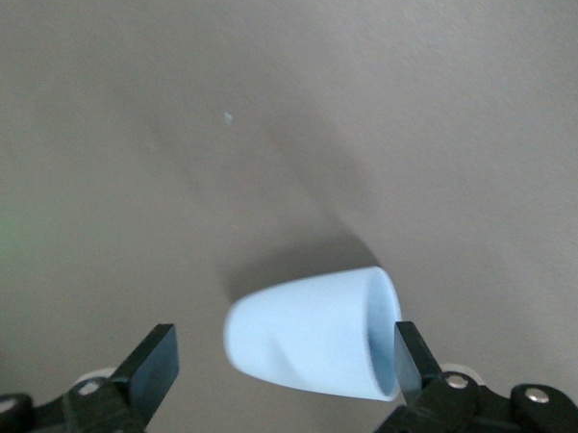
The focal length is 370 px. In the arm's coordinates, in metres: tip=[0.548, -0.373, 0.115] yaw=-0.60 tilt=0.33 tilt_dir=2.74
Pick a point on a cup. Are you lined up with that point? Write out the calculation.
Cup: at (313, 334)
Going straight down, the gripper lands at: (328, 292)
Gap right in the image ~ -0.006 m
Gap up in the image ~ -0.021 m
Image right, in the arm's axes = (cos(yaw), sin(yaw)) = (cos(-0.60), sin(-0.60)) = (0.825, -0.565)
Image up, in the arm's axes = (-sin(yaw), cos(yaw)) = (0.565, 0.825)
Move = gap right * image right + gap up * image up = -0.006 * (0.825, -0.565) + (-0.021) * (0.565, 0.825) = (-0.017, -0.014) m
New position = tip + move = (0.548, -0.373) + (-0.017, -0.014) = (0.531, -0.387) m
Length of the move = sqrt((-0.017)**2 + (-0.014)**2) = 0.022 m
Lined up (within 0.02 m)? 0.022 >= 0.02, so no
